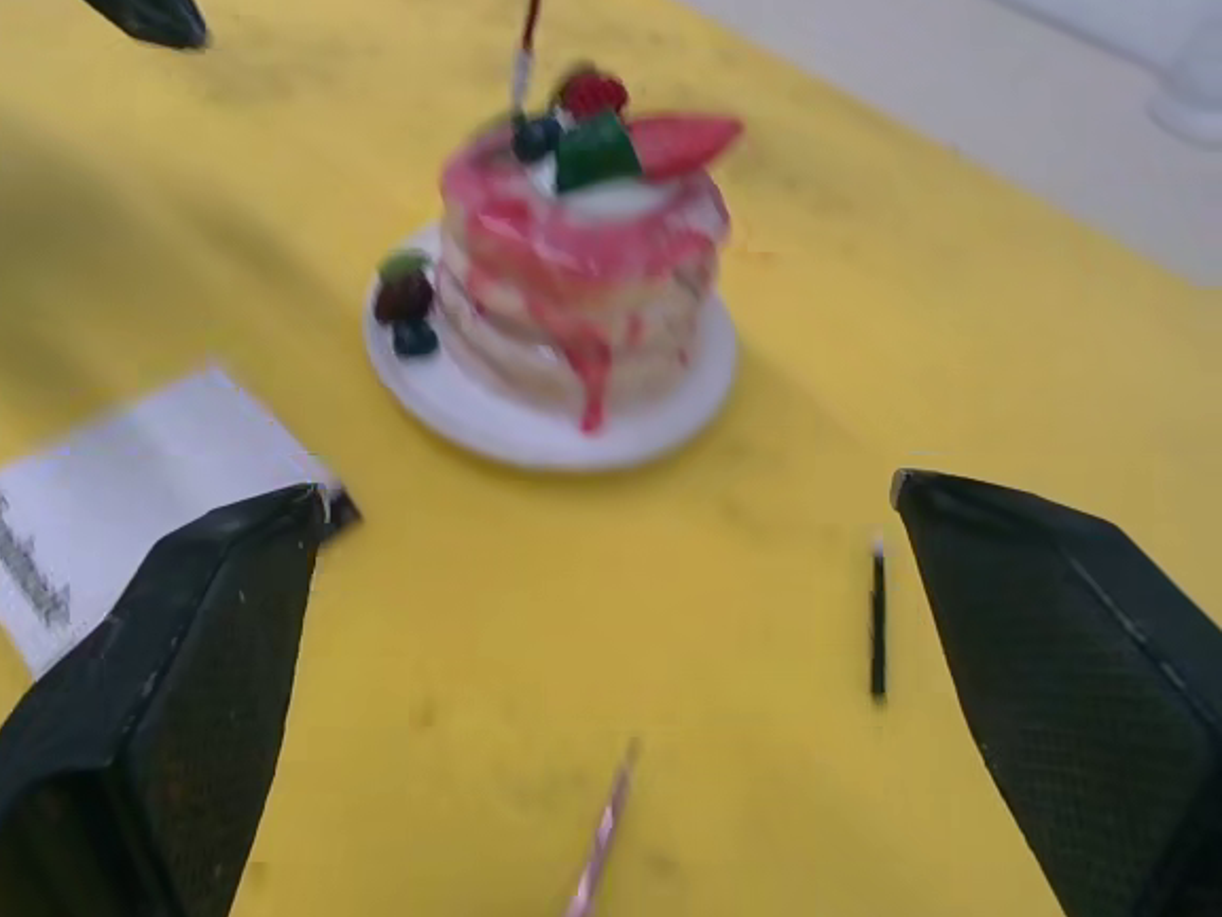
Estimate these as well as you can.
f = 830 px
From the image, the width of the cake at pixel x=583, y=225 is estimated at 8cm.
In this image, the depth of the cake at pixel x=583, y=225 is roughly 21cm.
